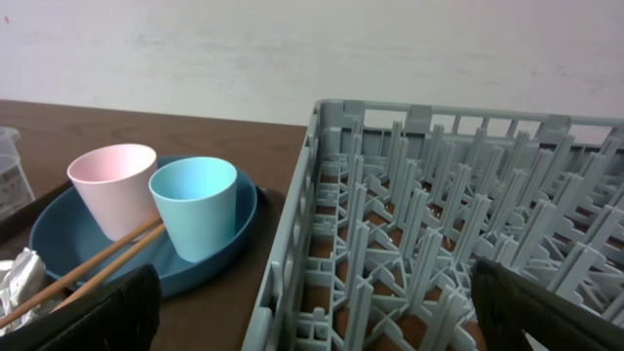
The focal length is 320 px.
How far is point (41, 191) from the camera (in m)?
0.41
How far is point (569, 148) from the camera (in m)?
0.41
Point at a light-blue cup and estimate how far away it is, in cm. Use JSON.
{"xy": [193, 183], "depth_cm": 31.4}
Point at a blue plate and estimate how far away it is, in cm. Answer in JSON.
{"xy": [68, 239], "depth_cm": 30.6}
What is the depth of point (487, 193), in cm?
40.7
